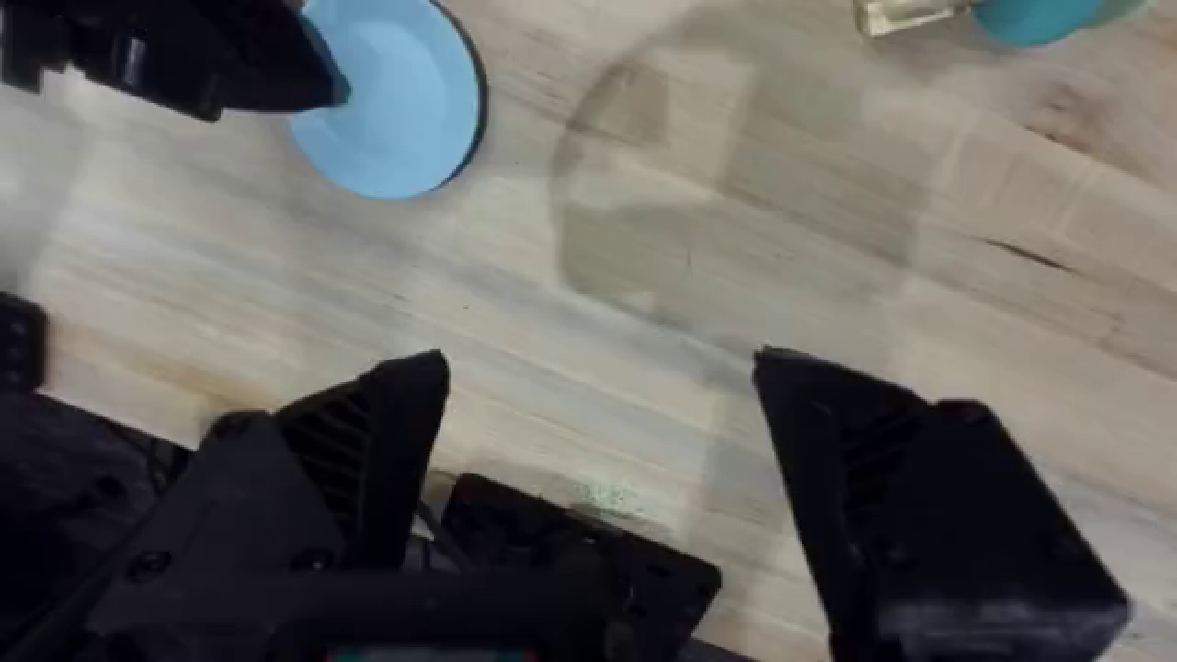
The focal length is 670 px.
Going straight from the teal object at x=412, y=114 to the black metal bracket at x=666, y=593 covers 36.2 cm.
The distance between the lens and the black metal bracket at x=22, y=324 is 44.5 cm.
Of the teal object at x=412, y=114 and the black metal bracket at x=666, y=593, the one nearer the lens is the teal object.
